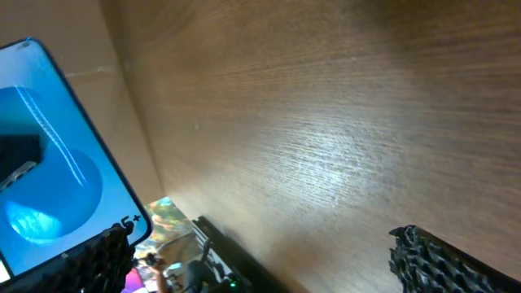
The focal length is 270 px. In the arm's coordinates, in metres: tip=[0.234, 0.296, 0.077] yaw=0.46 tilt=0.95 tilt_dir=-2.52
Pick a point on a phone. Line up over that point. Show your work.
Phone: at (67, 195)
Spot straight below the gripper: (393, 162)
Error right in the picture ≈ -0.121 m
Error up in the picture ≈ -0.036 m
Picture right, in the arm's axes = (cos(yaw), sin(yaw)) = (cos(0.46), sin(0.46)) = (0.896, 0.444)
Picture up, in the arm's axes = (-sin(yaw), cos(yaw)) = (-0.444, 0.896)
Move = error right × picture right + error up × picture up = -0.121 × (0.896, 0.444) + (-0.036) × (-0.444, 0.896) = (-0.092, -0.086) m
New position = tip + move = (0.234, 0.296) + (-0.092, -0.086) = (0.142, 0.210) m
Length of the move = √((-0.092)² + (-0.086)²) = 0.126 m
Already lined up (within 0.02 m)? 0.126 ≥ 0.02, so no
